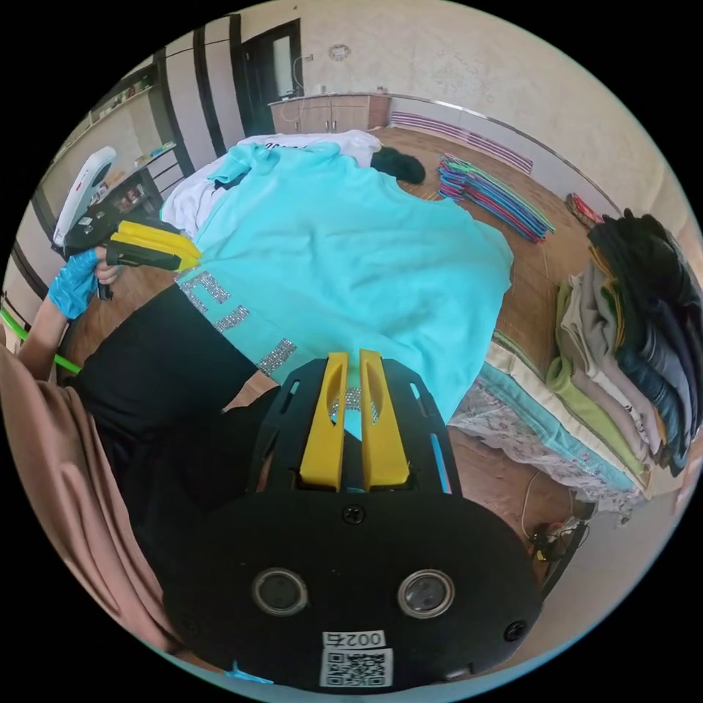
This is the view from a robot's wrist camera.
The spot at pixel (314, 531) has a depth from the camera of four centimetres.
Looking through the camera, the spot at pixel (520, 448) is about forty-two centimetres away.
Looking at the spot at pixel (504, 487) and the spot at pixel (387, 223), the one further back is the spot at pixel (504, 487).
